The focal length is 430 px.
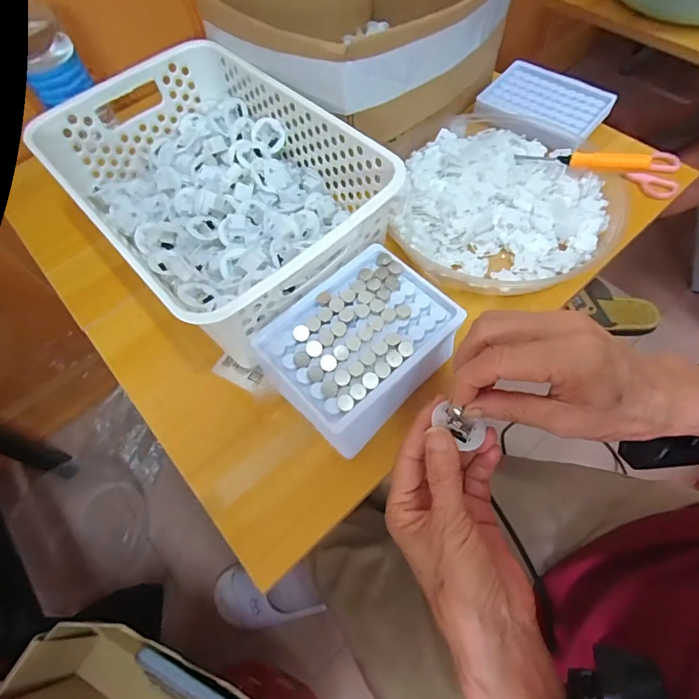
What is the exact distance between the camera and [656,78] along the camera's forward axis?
120.0cm

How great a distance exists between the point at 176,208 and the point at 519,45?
4.269 ft

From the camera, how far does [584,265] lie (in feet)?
1.274

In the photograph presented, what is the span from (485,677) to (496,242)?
354 millimetres

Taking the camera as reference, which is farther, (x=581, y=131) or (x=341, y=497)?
(x=581, y=131)

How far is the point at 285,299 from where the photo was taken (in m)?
0.322

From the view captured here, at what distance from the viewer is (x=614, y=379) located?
0.210 m

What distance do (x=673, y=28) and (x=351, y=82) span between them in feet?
1.703

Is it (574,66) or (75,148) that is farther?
(574,66)

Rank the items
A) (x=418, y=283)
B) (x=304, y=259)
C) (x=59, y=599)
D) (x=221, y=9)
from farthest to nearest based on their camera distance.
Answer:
(x=59, y=599) > (x=221, y=9) > (x=418, y=283) > (x=304, y=259)

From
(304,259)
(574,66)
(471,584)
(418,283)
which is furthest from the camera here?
(574,66)

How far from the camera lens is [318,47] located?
1.158ft

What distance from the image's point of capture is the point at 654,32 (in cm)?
58.0

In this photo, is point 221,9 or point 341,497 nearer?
point 341,497

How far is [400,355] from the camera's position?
0.299 meters

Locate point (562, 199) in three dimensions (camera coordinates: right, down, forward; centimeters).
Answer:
(21.6, -15.2, 43.3)

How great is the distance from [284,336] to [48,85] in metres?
0.422

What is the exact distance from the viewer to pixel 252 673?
1.987ft

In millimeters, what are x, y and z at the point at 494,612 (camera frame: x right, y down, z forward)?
(72, 130, 212)

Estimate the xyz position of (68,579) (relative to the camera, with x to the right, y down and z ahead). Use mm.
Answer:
(-480, 393, 733)

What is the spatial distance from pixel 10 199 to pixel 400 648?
2.086 feet

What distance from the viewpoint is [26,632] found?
1.352ft

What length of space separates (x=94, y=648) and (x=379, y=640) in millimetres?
281
